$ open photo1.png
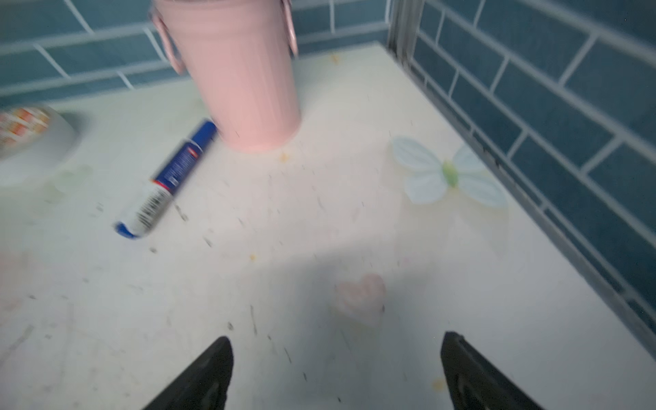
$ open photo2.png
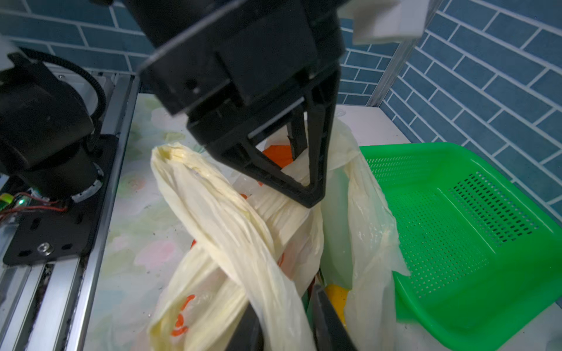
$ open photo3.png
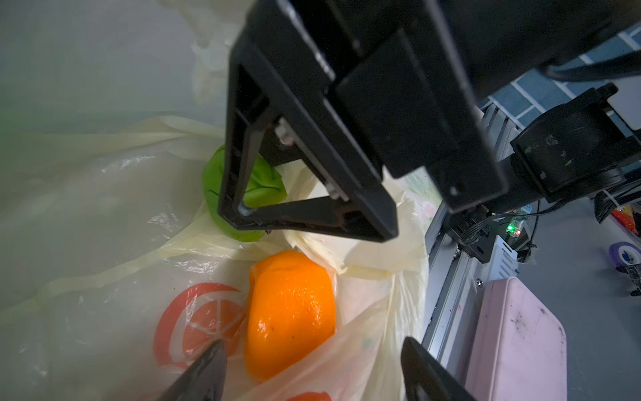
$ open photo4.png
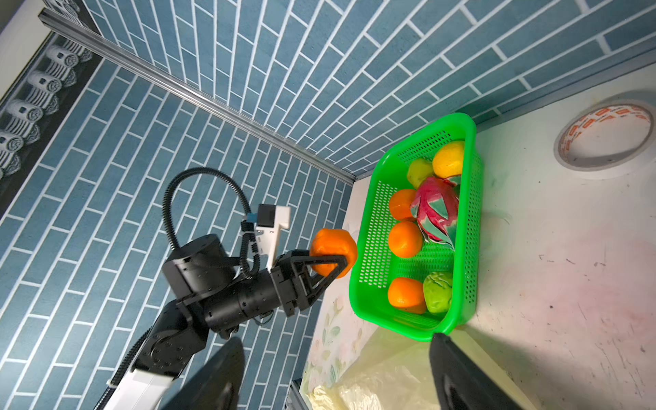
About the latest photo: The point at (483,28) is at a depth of 34.9 centimeters.
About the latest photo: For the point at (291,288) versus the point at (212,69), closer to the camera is the point at (291,288).
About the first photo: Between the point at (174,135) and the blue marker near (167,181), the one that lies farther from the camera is the point at (174,135).
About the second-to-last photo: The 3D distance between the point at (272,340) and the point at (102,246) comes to 13.7 centimeters.
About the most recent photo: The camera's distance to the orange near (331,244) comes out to 32.9 centimeters.
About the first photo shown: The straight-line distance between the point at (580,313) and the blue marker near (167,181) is 33.0 centimeters.
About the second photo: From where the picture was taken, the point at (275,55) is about 6.4 centimeters away.
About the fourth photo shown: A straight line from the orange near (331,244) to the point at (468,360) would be 25.5 centimeters long.
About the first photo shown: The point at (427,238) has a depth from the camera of 18.8 centimeters.
